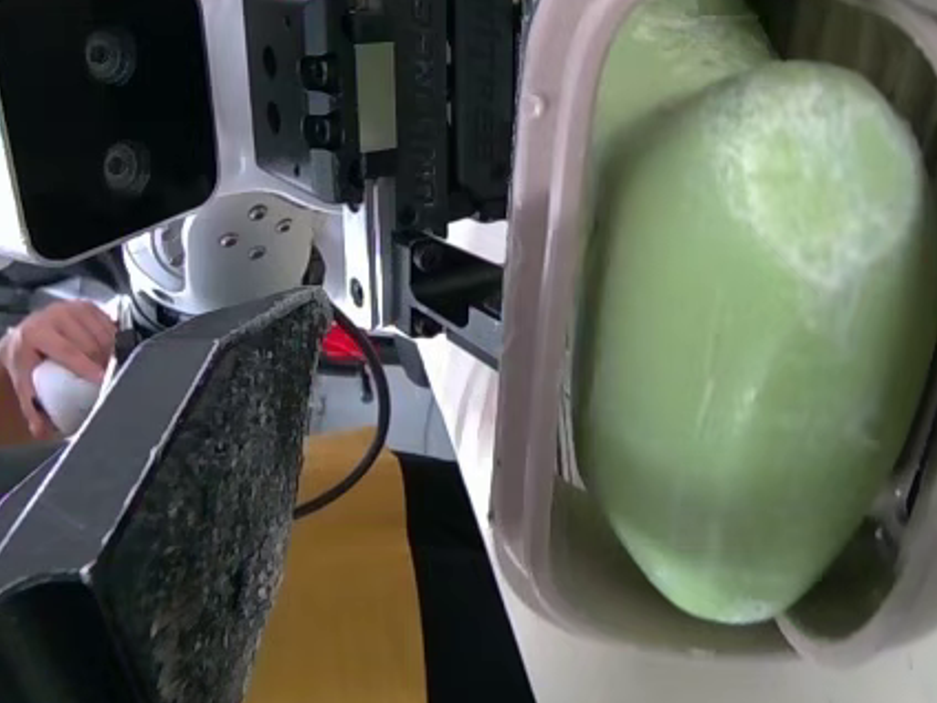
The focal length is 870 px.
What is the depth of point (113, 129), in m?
0.13
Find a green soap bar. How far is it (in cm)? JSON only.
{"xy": [761, 330], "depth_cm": 5.8}
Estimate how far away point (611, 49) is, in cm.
6.4
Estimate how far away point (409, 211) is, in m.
0.15
